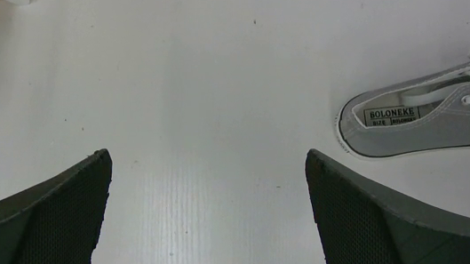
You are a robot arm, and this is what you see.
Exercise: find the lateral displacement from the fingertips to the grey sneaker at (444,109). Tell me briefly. 19.6 centimetres to the right, more or less.
